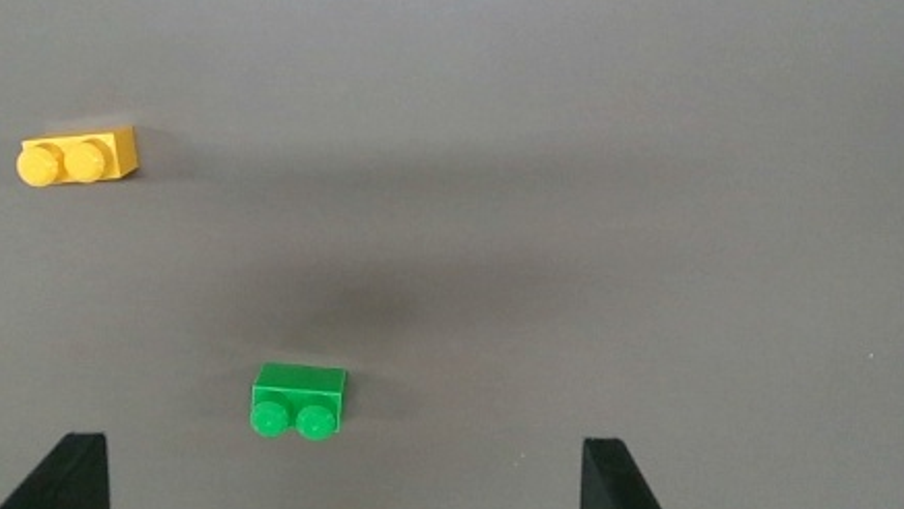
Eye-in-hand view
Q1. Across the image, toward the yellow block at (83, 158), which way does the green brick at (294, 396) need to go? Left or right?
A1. left

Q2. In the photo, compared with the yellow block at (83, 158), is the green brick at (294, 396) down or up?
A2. down

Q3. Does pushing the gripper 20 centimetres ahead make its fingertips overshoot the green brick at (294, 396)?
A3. no

